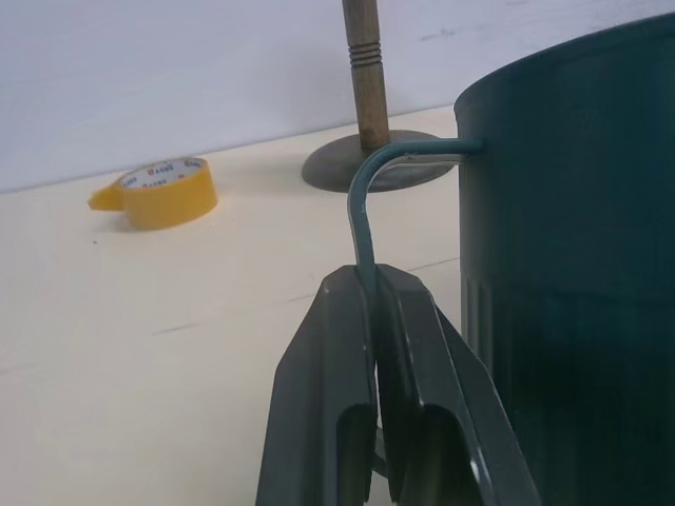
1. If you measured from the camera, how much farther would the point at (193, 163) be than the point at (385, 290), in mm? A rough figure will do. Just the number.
296
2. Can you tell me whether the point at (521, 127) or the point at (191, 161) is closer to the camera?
point at (521, 127)
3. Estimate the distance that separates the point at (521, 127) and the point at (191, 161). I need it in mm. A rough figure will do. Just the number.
349
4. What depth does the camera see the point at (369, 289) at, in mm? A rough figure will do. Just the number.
88
